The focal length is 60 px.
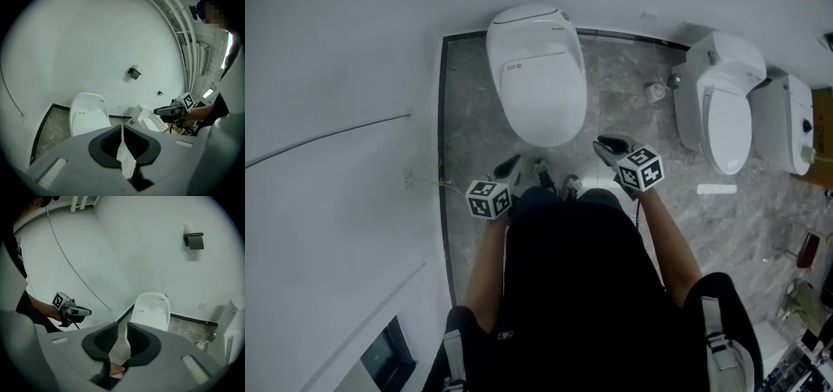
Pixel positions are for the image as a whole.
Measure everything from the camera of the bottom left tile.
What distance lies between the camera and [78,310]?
0.671 feet

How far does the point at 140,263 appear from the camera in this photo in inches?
31.09

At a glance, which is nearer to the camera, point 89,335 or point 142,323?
point 89,335

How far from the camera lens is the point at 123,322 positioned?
118.8 cm

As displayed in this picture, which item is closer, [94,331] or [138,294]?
[94,331]

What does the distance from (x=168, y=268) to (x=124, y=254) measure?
0.732 m

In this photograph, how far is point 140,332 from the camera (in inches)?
2.82

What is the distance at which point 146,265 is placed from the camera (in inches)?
28.87

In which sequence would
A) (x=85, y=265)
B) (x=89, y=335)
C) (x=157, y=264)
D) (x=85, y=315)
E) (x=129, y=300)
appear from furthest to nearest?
(x=129, y=300) > (x=85, y=265) > (x=157, y=264) > (x=85, y=315) > (x=89, y=335)

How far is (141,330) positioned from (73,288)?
933 mm

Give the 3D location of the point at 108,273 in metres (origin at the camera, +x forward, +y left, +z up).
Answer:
(0.988, 0.255, 0.356)

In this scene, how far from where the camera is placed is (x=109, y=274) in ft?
3.275

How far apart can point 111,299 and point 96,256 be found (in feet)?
2.645

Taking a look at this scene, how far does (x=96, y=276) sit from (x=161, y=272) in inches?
37.06

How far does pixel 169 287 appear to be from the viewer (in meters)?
0.654

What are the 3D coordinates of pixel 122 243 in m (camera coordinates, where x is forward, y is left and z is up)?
(0.778, -0.004, 0.825)

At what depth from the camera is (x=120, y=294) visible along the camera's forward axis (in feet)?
3.973
